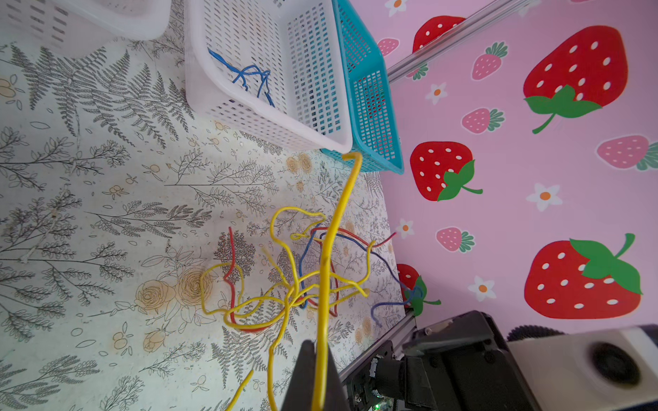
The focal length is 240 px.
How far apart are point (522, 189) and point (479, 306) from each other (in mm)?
303

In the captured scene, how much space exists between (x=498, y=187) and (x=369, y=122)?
0.377m

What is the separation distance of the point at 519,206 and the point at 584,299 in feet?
0.726

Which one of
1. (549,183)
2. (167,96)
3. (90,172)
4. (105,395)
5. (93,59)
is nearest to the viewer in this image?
(105,395)

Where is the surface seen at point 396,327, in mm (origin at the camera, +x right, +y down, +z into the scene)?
(177, 304, 625)

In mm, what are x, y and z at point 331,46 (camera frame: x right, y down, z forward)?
(3, -270, 445)

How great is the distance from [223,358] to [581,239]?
75.1 centimetres

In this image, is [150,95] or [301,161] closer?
[150,95]

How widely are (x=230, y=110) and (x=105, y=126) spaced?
120 mm

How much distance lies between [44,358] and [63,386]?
0.96 inches

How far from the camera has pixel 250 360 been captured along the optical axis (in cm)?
28.3

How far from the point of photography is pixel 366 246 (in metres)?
0.597

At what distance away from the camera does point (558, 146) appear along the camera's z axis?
0.592 m

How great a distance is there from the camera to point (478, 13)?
27.19 inches

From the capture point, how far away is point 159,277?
0.226 meters

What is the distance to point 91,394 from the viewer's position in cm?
17.0

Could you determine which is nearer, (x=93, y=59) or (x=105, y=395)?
(x=105, y=395)

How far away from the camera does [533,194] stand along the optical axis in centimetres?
61.1

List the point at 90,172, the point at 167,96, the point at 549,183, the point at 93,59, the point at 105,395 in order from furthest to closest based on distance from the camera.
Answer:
the point at 549,183
the point at 167,96
the point at 93,59
the point at 90,172
the point at 105,395

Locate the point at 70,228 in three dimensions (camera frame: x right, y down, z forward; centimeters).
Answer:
(-21.5, 1.8, 18.4)

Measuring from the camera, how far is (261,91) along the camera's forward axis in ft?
1.327

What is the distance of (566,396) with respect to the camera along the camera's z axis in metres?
0.158
